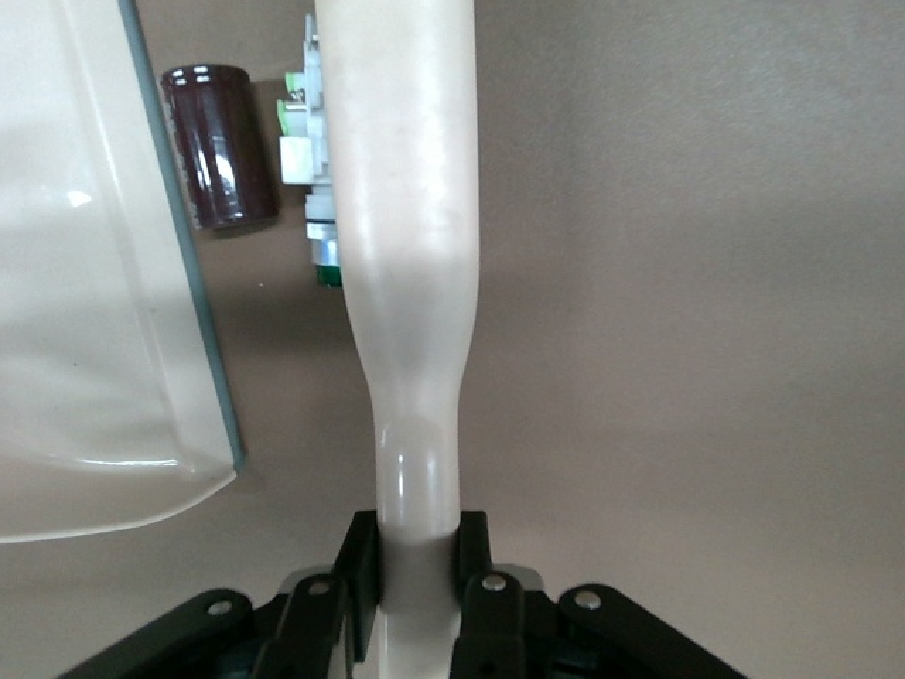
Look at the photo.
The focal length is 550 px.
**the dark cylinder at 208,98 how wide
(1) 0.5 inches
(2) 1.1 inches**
2

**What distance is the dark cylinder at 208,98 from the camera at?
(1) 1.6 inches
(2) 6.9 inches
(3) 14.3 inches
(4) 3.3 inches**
2

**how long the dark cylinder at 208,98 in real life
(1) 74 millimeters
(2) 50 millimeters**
2

